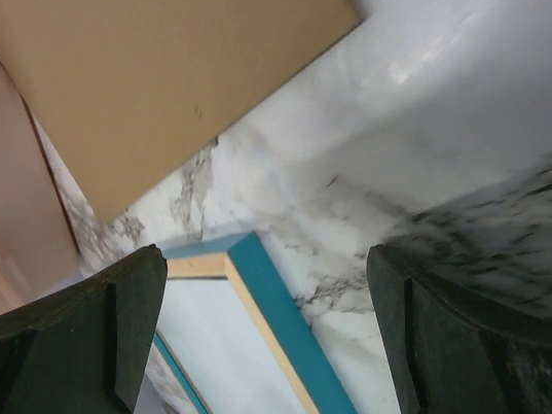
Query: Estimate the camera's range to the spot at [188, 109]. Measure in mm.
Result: The spot at [188, 109] sits 197 millimetres from the camera.
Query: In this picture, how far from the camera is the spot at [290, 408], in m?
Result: The spot at [290, 408] lies at roughly 0.303 metres from the camera.
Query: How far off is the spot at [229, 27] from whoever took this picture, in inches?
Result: The distance from the camera to the spot at [229, 27] is 5.9 inches.
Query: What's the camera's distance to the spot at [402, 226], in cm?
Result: Seen from the camera, the spot at [402, 226] lies at a depth of 13.7 centimetres.
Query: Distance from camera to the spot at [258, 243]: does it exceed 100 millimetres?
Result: yes
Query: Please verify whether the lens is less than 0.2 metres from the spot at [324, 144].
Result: yes
